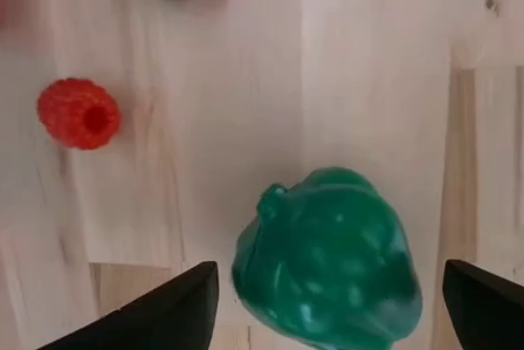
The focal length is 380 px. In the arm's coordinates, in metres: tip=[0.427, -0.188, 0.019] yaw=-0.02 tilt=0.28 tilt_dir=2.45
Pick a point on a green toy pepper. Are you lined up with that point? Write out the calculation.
Green toy pepper: at (328, 275)
Where the gripper would land: (336, 275)
Gap right in the picture ≈ 0.001 m
Gap up in the picture ≈ 0.008 m
Picture right, in the arm's axes = (cos(yaw), sin(yaw)) = (cos(-0.02), sin(-0.02)) = (1.000, -0.020)
Picture up, in the arm's axes = (-sin(yaw), cos(yaw)) = (0.020, 1.000)
Move = gap right * picture right + gap up * picture up = 0.001 * (1.000, -0.020) + 0.008 * (0.020, 1.000) = (0.001, 0.008) m
New position = tip + move = (0.427, -0.188) + (0.001, 0.008) = (0.428, -0.180) m
Distance to move = sqrt(0.001^2 + 0.008^2) = 0.008 m
Lined up (within 0.02 m)? 0.008 < 0.02, so yes
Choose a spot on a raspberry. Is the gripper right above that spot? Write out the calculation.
Raspberry: at (80, 114)
Where the gripper would land: (336, 275)
Gap right in the picture ≈ -0.081 m
Gap up in the picture ≈ 0.046 m
Picture right, in the arm's axes = (cos(yaw), sin(yaw)) = (cos(-0.02), sin(-0.02)) = (1.000, -0.020)
Picture up, in the arm's axes = (-sin(yaw), cos(yaw)) = (0.020, 1.000)
Move = gap right * picture right + gap up * picture up = -0.081 * (1.000, -0.020) + 0.046 * (0.020, 1.000) = (-0.080, 0.048) m
New position = tip + move = (0.427, -0.188) + (-0.080, 0.048) = (0.347, -0.140) m
Distance to move = sqrt((-0.080)^2 + 0.048^2) = 0.093 m
Lined up (within 0.02 m)? 0.093 >= 0.02, so no
